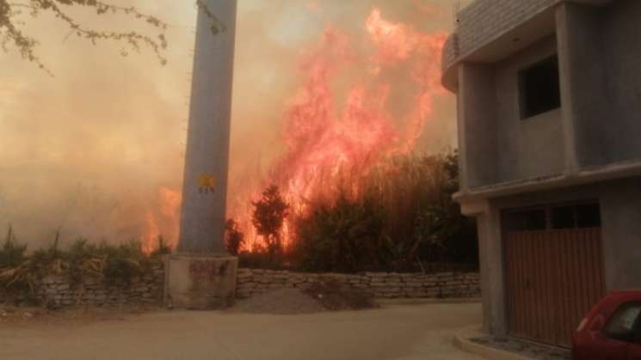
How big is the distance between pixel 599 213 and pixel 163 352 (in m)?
7.75

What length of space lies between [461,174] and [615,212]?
11.3 ft

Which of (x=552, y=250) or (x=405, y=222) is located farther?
(x=405, y=222)

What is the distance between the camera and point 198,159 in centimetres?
1725

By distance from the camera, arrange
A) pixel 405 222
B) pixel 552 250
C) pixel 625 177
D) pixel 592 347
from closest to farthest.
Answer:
pixel 592 347 → pixel 625 177 → pixel 552 250 → pixel 405 222

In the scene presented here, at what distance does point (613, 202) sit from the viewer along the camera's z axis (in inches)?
328

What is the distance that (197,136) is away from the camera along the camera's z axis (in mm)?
17359

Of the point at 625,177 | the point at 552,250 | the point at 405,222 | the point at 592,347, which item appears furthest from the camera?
the point at 405,222

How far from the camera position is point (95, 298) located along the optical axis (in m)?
15.4

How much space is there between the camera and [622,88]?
28.5 ft

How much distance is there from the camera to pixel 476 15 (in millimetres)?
10953

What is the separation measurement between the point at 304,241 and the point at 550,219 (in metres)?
12.3

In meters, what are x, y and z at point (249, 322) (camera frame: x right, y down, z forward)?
(-1.77, 3.55, 13.10)

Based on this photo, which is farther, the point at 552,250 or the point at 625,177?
the point at 552,250

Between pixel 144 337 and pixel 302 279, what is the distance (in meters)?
7.76

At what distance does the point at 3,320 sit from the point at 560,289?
12.6 meters

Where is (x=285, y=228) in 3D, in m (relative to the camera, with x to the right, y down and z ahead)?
(-1.76, 2.45, 26.36)

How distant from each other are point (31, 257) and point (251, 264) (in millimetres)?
8200

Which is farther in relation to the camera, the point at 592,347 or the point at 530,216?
the point at 530,216

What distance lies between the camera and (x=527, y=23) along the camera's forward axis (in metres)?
9.48

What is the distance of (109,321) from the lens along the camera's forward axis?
13148 millimetres

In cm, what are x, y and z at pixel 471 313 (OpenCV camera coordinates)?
(448, 394, 1559)

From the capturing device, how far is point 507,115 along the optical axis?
434 inches
